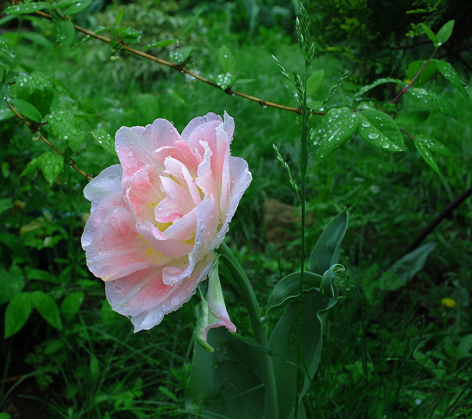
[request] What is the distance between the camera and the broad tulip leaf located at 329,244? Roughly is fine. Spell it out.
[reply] forty-one centimetres
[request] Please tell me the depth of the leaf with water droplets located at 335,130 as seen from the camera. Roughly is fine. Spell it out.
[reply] forty centimetres
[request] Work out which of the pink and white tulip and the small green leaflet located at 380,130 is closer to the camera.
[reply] the pink and white tulip
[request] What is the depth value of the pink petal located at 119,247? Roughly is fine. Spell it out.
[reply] thirty-three centimetres
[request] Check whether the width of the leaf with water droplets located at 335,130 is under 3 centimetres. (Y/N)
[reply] Y
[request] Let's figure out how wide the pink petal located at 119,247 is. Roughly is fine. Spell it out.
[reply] four centimetres
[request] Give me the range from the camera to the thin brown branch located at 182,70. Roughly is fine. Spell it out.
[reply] forty-six centimetres
